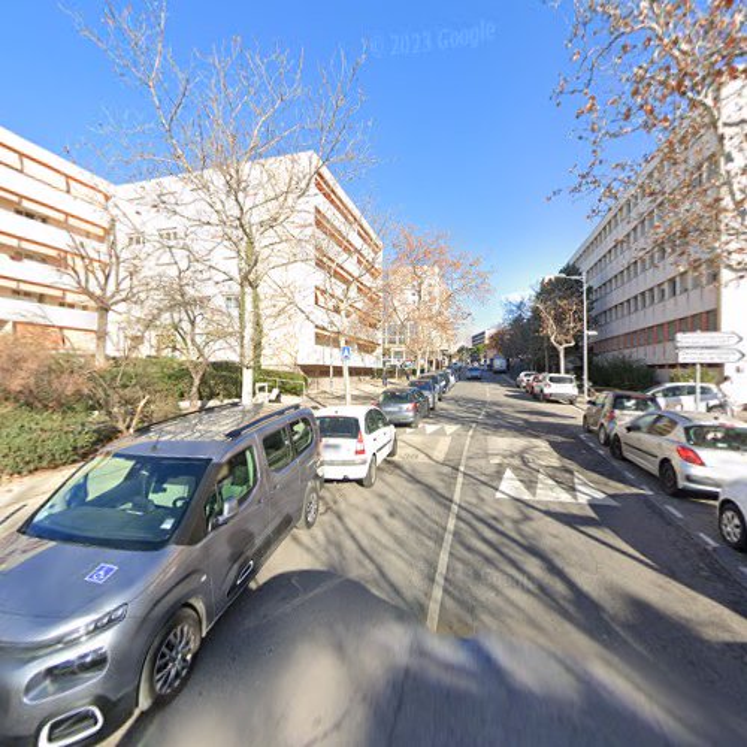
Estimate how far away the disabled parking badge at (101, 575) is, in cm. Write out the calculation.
Edges: (91, 583), (112, 564)
Real span ≈ 18.0 cm
Span in pixels = √((112 − 91)² + (583 − 564)²) = 28 px
Focal length ≈ 370 px
Depth = focal length × real span ÷ span in pixels = 370 × 18.0 ÷ 28 = 237.9 cm
